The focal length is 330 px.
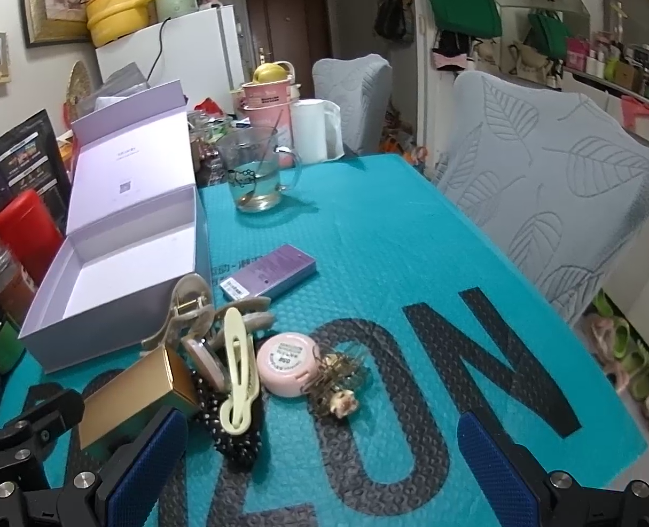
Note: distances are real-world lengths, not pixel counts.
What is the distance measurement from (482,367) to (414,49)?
7.313 feet

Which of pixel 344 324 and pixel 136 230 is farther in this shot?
pixel 136 230

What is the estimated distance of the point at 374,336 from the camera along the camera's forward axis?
27.0cm

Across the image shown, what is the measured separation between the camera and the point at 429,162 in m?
2.073

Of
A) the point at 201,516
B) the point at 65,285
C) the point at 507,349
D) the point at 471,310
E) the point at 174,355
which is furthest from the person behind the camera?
the point at 65,285

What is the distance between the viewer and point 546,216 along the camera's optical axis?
34.3cm

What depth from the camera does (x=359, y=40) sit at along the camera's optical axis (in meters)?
2.674

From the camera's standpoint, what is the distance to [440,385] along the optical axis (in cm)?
22.3

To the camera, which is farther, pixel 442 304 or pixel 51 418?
pixel 442 304

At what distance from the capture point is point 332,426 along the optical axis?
206 mm

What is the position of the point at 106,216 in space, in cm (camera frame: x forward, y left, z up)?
(40.4, 31.8, 8.1)

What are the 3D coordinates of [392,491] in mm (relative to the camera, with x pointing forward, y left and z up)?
(162, -42, -137)

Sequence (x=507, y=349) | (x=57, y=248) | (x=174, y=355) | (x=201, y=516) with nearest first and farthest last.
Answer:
1. (x=201, y=516)
2. (x=174, y=355)
3. (x=507, y=349)
4. (x=57, y=248)

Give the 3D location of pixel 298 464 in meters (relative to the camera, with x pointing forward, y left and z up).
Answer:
(0.185, 0.017, -0.130)

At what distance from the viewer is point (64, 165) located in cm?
43.7

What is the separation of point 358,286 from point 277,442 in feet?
0.555

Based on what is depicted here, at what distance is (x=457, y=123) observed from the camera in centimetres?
53.0

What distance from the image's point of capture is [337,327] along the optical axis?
0.280m

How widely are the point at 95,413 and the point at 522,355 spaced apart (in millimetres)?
339

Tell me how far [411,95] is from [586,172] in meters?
2.073

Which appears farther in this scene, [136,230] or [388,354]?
[136,230]

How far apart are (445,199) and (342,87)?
0.585 meters

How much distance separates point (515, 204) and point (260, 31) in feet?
12.814
